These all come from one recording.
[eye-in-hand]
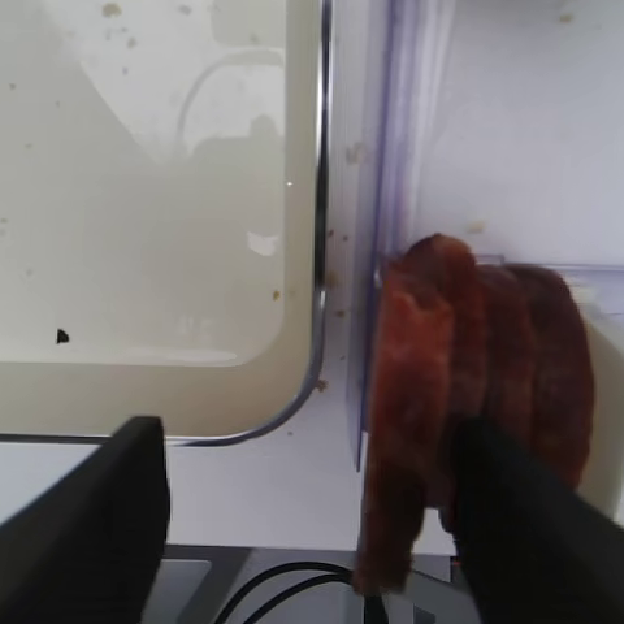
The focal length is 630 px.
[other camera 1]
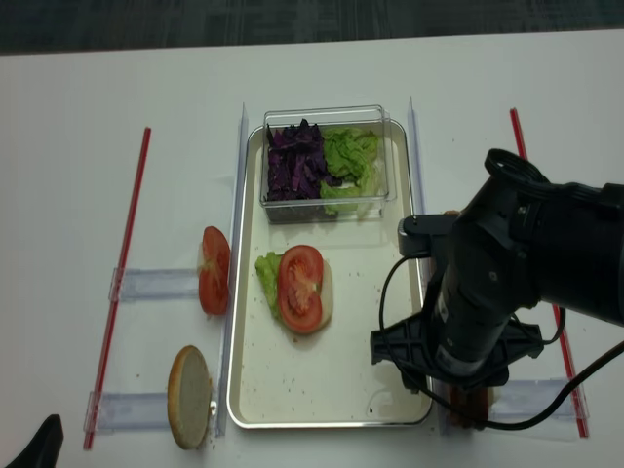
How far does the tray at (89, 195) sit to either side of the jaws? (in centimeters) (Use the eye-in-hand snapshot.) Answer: Left: 5.8 cm
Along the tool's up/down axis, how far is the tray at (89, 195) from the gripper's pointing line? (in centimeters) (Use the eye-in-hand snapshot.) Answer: Up: 3.6 cm
